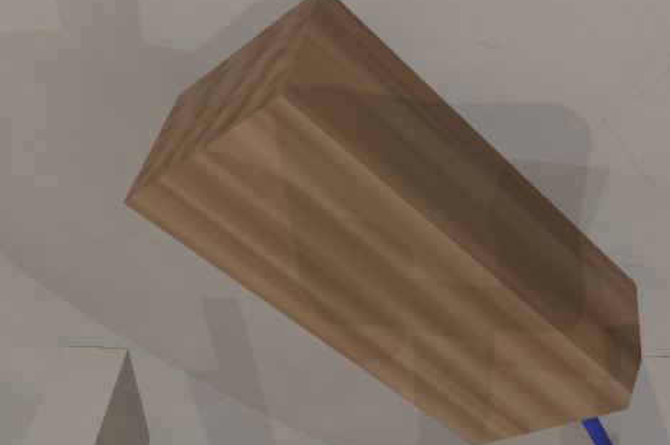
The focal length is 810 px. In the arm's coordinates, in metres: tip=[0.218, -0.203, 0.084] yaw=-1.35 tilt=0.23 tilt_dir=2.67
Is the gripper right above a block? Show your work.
Block: pixel (391, 230)
Where the gripper would land: (400, 294)
Gap right in the image ≈ -0.002 m
Gap up in the image ≈ 0.019 m
Image right, in the arm's axes = (cos(yaw), sin(yaw)) = (cos(-1.35), sin(-1.35)) = (0.219, -0.976)
Image up, in the arm's axes = (-sin(yaw), cos(yaw)) = (0.976, 0.219)
Move = gap right × image right + gap up × image up = -0.002 × (0.219, -0.976) + 0.019 × (0.976, 0.219) = (0.018, 0.006) m
Goal = tip + move = (0.218, -0.203) + (0.018, 0.006) = (0.236, -0.197) m
Distance to move = √(0.018² + 0.006²) = 0.019 m
Lined up (within 0.02 m)? 0.019 < 0.02, so yes
